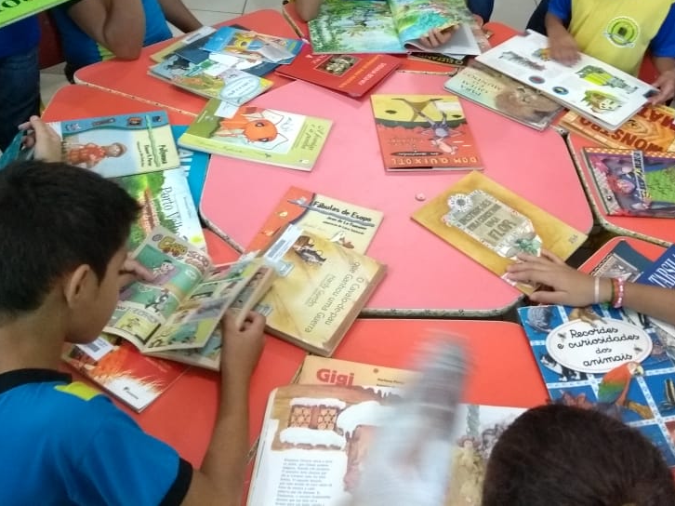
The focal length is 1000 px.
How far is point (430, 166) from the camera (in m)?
1.77
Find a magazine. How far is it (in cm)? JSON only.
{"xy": [570, 81], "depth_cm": 201.8}
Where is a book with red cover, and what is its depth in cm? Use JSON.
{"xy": [340, 71], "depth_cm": 197.4}
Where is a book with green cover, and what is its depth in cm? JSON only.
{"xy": [396, 22], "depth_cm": 213.4}
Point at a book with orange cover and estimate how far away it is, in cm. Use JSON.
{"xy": [496, 225], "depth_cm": 166.5}
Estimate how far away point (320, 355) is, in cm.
144.7
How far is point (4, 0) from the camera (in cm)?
176.4
